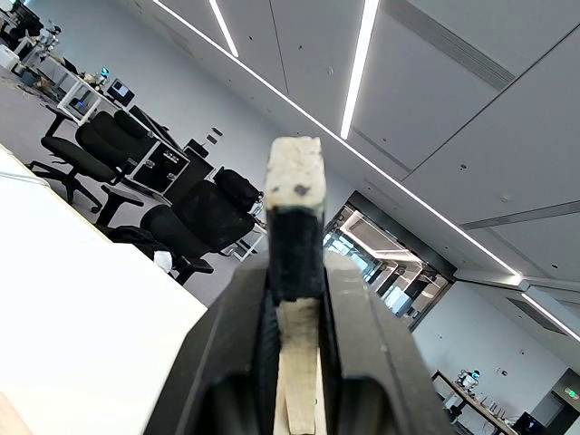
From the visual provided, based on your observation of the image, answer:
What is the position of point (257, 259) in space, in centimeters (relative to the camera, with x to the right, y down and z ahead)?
(-1.2, 0.7, 8.3)

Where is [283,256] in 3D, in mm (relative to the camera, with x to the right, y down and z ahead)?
(-3, 5, 64)

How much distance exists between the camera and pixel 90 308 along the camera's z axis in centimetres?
43.4

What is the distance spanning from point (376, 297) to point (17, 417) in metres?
0.339

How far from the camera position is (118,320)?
0.453 meters

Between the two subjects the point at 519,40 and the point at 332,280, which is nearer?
the point at 332,280

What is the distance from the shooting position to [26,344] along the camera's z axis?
31.5 centimetres

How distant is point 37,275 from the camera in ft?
1.367

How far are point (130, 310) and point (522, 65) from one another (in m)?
2.308

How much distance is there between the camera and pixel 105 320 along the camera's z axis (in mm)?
434

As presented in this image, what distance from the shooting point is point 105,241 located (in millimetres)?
643

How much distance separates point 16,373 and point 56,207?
0.478 metres

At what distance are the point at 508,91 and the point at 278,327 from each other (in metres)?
2.464

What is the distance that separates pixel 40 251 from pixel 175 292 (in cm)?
26.6

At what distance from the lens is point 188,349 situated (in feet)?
0.193

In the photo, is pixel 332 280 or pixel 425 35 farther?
pixel 425 35

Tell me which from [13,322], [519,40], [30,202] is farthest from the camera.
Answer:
[519,40]

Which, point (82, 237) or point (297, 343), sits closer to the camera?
point (297, 343)

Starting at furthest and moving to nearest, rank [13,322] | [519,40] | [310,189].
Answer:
[519,40] → [13,322] → [310,189]

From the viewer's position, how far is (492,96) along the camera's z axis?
193.1cm

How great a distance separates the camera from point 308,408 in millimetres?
99

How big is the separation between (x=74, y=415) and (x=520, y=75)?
244.3 centimetres

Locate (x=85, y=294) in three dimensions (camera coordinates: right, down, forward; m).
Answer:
(-0.348, 0.095, 0.456)
